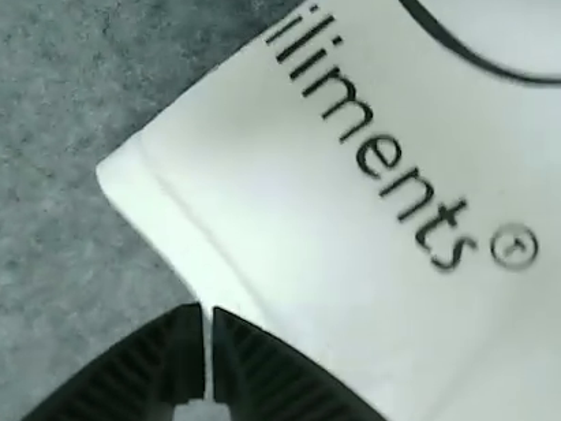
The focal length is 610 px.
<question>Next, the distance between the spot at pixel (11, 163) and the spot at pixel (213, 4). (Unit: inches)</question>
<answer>3.5 inches</answer>
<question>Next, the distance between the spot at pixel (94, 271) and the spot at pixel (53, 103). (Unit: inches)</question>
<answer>2.3 inches</answer>
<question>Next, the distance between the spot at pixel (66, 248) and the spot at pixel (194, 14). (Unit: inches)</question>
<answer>3.5 inches</answer>
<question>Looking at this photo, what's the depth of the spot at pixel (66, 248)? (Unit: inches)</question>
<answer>8.2 inches</answer>
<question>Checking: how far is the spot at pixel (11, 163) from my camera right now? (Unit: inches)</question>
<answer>8.3 inches</answer>
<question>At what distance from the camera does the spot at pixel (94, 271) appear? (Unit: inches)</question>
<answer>8.2 inches</answer>
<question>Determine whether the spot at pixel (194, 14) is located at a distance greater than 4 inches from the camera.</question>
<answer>Yes</answer>
